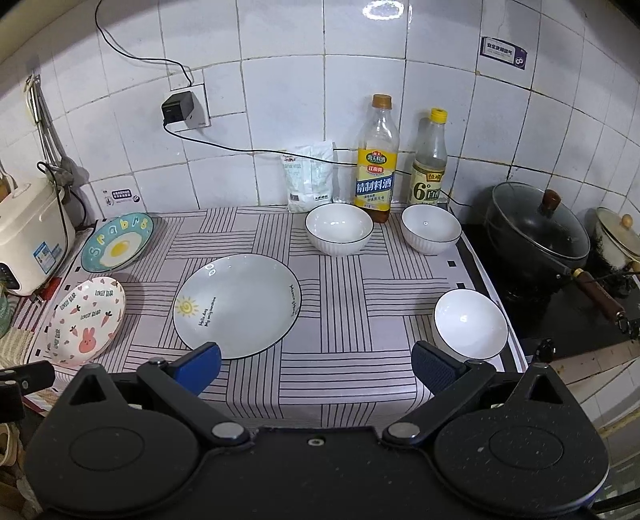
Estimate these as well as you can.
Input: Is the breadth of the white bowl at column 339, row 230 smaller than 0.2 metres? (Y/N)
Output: Y
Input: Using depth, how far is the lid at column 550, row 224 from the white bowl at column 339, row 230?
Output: ~0.492 metres
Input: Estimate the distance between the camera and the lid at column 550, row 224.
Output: ~0.518 metres
